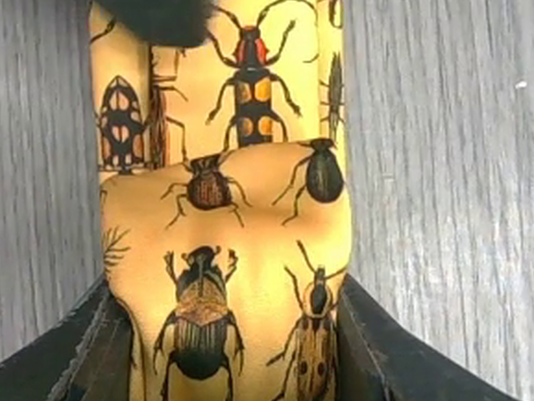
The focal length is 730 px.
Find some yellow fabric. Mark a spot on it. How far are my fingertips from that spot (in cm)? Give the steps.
Where the fingertips would meet: at (233, 287), depth ≈ 14.9 cm
Yellow fabric: at (224, 231), depth ≈ 12.0 cm
Ahead = object depth − fingertip depth = 12.0 − 14.9 = -2.9 cm
Right of the fingertips ≈ -0.1 cm
Down from the fingertips ≈ -1.3 cm
Distance = √(ahead² + right² + down²) = √((-2.9)² + (-0.1)² + (-1.3)²) = 3.2 cm
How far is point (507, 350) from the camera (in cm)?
15.4
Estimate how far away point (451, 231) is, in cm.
15.5
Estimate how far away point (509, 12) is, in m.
0.16
